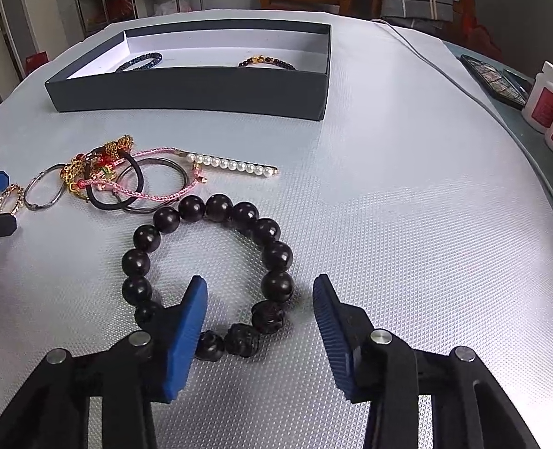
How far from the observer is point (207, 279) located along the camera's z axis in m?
0.133

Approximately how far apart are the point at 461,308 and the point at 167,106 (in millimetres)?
261

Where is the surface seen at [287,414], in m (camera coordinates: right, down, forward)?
(0.005, 0.075, 0.097)

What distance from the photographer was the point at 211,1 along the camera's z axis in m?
1.027

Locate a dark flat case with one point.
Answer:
(494,79)

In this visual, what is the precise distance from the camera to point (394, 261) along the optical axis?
14.1cm

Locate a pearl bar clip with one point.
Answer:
(233, 164)

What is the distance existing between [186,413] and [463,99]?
1.251ft

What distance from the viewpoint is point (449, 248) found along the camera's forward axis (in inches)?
5.75

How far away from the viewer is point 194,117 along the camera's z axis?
21.7 cm

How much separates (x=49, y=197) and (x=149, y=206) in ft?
0.299

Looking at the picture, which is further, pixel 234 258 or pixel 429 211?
pixel 429 211

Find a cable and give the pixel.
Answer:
(433,65)

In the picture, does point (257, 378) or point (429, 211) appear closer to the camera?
point (257, 378)

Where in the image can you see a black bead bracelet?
(278, 255)

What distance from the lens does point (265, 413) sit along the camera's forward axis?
97mm

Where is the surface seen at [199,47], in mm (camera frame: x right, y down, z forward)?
(-100, -237, 323)

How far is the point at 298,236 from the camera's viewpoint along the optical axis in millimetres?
150

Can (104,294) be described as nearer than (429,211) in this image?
Yes

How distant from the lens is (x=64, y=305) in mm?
117

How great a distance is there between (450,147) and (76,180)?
0.957 ft
